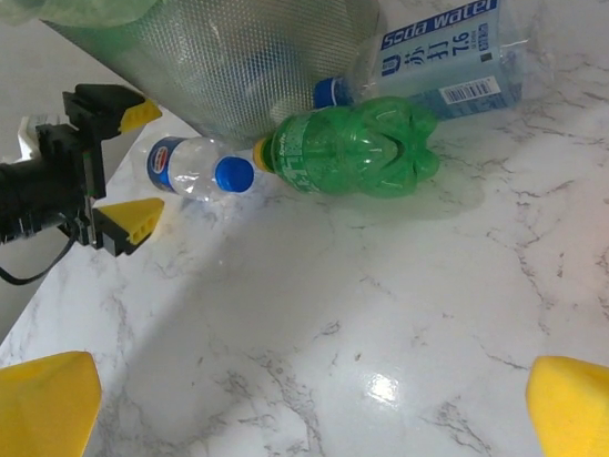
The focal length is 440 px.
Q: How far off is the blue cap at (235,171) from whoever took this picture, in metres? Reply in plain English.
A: From where the picture was taken, the blue cap at (235,171) is about 0.367m away.
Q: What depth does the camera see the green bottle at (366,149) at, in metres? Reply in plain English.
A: The green bottle at (366,149) is at a depth of 0.253m.
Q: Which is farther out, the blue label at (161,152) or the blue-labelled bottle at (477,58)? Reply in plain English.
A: Out of the blue label at (161,152) and the blue-labelled bottle at (477,58), the one further from the camera is the blue label.
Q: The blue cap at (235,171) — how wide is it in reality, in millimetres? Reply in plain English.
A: To fit around the blue cap at (235,171), the fingers should spread 33mm.
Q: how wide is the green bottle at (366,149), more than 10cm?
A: No
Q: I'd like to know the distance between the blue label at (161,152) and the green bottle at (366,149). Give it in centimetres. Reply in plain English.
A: The Euclidean distance from the blue label at (161,152) to the green bottle at (366,149) measures 23.5cm.
